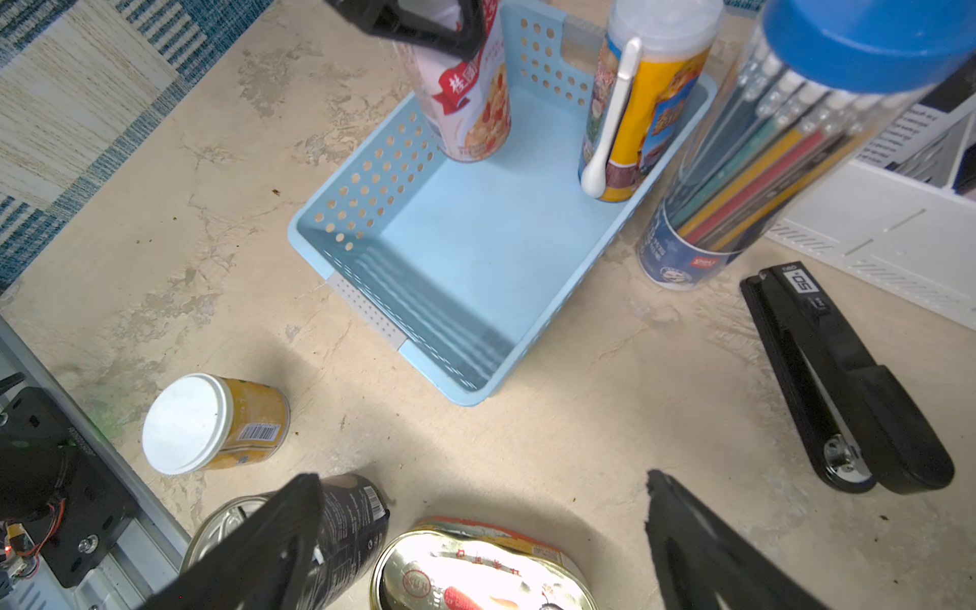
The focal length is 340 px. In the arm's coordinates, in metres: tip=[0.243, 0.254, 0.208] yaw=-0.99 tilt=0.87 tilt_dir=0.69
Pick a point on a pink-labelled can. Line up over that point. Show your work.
Pink-labelled can: at (462, 90)
Going straight down, the gripper lands at: (515, 473)
Offset right in the image ≈ -0.018 m
Offset up in the image ≈ 0.197 m
Image right, in the arm's axes = (cos(yaw), sin(yaw)) = (cos(-0.99), sin(-0.99)) = (0.549, -0.836)
Image up, in the arm's axes = (-sin(yaw), cos(yaw)) = (0.836, 0.549)
Move = offset right · image right + offset up · image up = -0.018 · (0.549, -0.836) + 0.197 · (0.836, 0.549) = (0.155, 0.123) m
Goal = tip + move = (0.243, 0.254) + (0.155, 0.123) = (0.398, 0.377) m
Length of the move = √(0.155² + 0.123²) = 0.198 m
Lined up before the move (within 0.02 m)? 0.198 ≥ 0.02, so no
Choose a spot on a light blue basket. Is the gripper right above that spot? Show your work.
Light blue basket: at (465, 246)
Going straight down, the gripper lands at: (515, 473)
Offset right in the image ≈ -0.044 m
Offset up in the image ≈ 0.194 m
Image right, in the arm's axes = (cos(yaw), sin(yaw)) = (cos(-0.99), sin(-0.99)) = (0.549, -0.836)
Image up, in the arm's axes = (-sin(yaw), cos(yaw)) = (0.836, 0.549)
Move = offset right · image right + offset up · image up = -0.044 · (0.549, -0.836) + 0.194 · (0.836, 0.549) = (0.138, 0.143) m
Goal = tip + move = (0.243, 0.254) + (0.138, 0.143) = (0.381, 0.397) m
Length of the move = √(0.138² + 0.143²) = 0.199 m
Lined up (within 0.02 m)? 0.199 ≥ 0.02, so no
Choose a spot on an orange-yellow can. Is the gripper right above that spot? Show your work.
Orange-yellow can: at (215, 424)
Going straight down, the gripper lands at: (515, 473)
Offset right in the image ≈ -0.212 m
Offset up in the image ≈ 0.029 m
Image right, in the arm's axes = (cos(yaw), sin(yaw)) = (cos(-0.99), sin(-0.99)) = (0.549, -0.836)
Image up, in the arm's axes = (-sin(yaw), cos(yaw)) = (0.836, 0.549)
Move = offset right · image right + offset up · image up = -0.212 · (0.549, -0.836) + 0.029 · (0.836, 0.549) = (-0.092, 0.193) m
Goal = tip + move = (0.243, 0.254) + (-0.092, 0.193) = (0.151, 0.447) m
Length of the move = √((-0.092)² + 0.193²) = 0.214 m
Lined up (within 0.02 m)? 0.214 ≥ 0.02, so no
